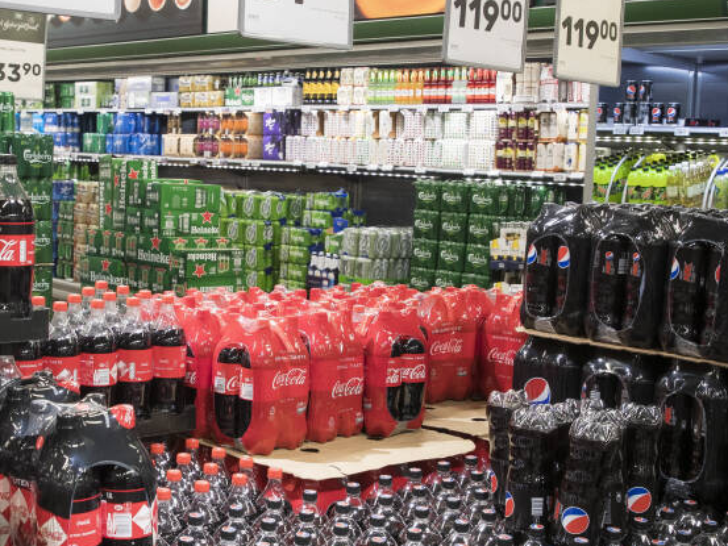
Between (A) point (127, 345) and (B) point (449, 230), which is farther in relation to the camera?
(B) point (449, 230)

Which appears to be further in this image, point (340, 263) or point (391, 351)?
point (340, 263)

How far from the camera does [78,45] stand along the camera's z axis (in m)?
12.5

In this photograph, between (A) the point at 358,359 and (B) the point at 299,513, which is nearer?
(B) the point at 299,513

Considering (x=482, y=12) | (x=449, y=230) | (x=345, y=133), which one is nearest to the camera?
(x=482, y=12)

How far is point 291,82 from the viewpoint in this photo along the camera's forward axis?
970 centimetres

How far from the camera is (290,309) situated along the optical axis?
4304 millimetres

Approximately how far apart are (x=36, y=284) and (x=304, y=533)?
4.73 meters

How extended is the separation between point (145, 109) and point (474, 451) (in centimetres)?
779

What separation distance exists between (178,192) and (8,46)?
204 centimetres

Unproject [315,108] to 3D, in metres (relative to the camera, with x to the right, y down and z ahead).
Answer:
(-0.43, -1.41, 9.42)

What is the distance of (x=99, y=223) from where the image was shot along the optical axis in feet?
29.1

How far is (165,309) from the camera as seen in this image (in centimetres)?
406

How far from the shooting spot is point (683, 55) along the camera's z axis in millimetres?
7953

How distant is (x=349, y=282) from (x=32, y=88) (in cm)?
304

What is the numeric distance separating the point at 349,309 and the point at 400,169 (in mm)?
4423

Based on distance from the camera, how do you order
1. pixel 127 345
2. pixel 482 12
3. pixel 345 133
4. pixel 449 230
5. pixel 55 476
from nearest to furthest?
pixel 55 476 → pixel 127 345 → pixel 482 12 → pixel 449 230 → pixel 345 133

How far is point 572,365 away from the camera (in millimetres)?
3940

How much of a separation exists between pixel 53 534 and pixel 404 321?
2383 millimetres

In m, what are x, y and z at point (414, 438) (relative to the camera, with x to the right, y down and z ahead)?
(0.19, 0.66, 4.34)

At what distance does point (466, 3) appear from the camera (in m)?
4.94

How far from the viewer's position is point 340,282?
8.60m

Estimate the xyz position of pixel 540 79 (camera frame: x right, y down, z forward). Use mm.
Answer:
(1193, -1327, 7708)
